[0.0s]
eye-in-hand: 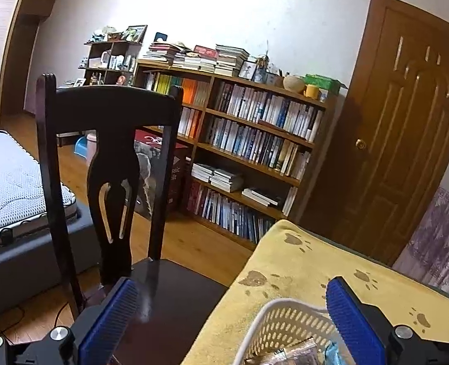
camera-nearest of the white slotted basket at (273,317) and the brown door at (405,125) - The white slotted basket.
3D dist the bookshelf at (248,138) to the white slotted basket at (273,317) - 156 cm.
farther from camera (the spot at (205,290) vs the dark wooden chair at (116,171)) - The spot at (205,290).
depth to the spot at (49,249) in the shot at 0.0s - 89 cm.
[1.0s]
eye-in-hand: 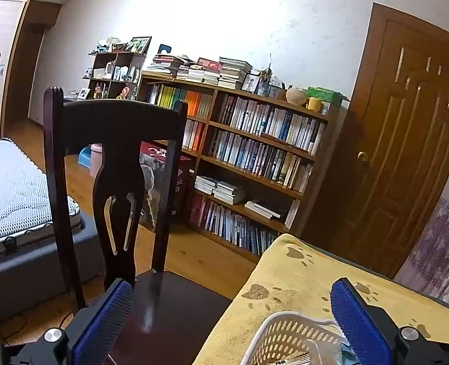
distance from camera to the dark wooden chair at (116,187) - 58 cm.
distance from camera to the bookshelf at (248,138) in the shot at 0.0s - 173 cm.
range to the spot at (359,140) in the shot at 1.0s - 153 cm.
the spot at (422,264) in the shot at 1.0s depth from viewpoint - 112 cm.
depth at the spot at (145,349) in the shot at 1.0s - 50 cm.
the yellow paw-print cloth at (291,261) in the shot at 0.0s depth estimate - 41 cm.
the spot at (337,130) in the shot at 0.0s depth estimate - 158 cm.
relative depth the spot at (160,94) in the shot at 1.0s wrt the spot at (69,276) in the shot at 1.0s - 161 cm.
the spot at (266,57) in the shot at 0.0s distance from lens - 157 cm.
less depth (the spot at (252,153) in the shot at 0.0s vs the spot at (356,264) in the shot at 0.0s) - The spot at (356,264) in the shot at 0.0s.
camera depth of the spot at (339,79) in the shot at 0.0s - 151 cm.
